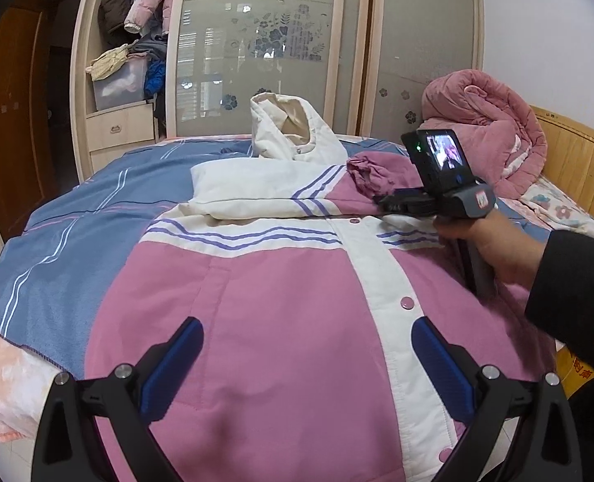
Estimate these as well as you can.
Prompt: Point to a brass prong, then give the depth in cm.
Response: Not in this picture

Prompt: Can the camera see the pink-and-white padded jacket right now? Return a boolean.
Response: True

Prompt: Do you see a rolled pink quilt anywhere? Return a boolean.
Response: True

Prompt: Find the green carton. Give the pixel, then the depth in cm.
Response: Not found

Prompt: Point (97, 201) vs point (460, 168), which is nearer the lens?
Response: Point (460, 168)

